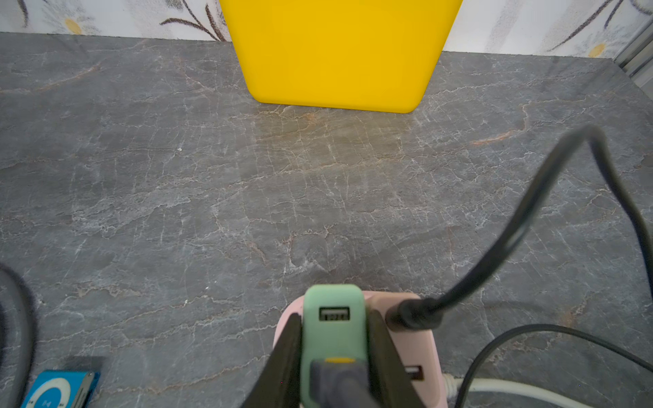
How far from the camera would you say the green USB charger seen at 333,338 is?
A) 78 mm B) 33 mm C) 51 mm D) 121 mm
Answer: A
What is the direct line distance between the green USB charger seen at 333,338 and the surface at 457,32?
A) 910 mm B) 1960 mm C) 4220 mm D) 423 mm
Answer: D
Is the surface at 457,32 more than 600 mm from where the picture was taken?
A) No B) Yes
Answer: A
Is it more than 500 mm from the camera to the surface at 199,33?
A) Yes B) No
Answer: B
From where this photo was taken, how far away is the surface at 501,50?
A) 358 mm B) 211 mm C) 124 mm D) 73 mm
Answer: A
